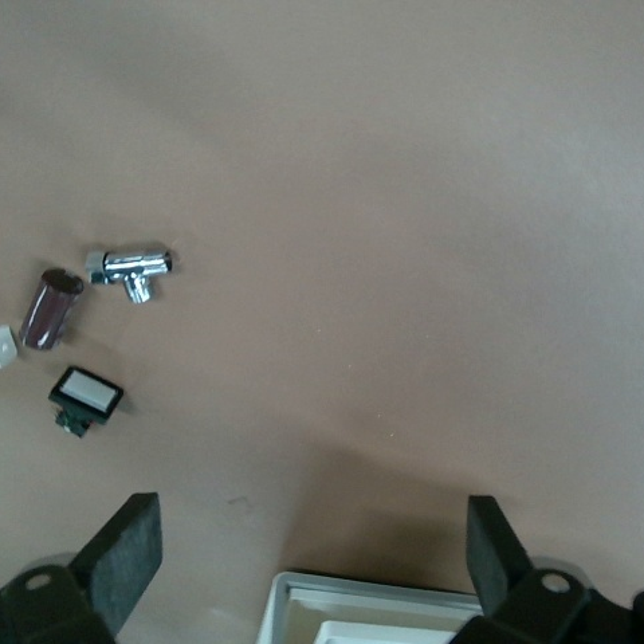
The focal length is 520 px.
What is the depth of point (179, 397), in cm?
45.4
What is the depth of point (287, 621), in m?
0.55
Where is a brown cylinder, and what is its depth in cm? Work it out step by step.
Position in the image: (48, 309)
Opposite edges: (36, 349), (67, 271)
Apparent size = sqrt((67 - 36)**2 + (349 - 271)**2) = 84 px
Physical size ~ 6.7 cm
Depth = focal length * physical size / apparent size = 520 * 6.7 / 84 = 41.5 cm
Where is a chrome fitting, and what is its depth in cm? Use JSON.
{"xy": [133, 269], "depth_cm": 37.7}
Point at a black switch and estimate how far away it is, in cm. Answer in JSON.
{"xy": [86, 397], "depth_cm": 42.5}
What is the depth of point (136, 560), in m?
0.14
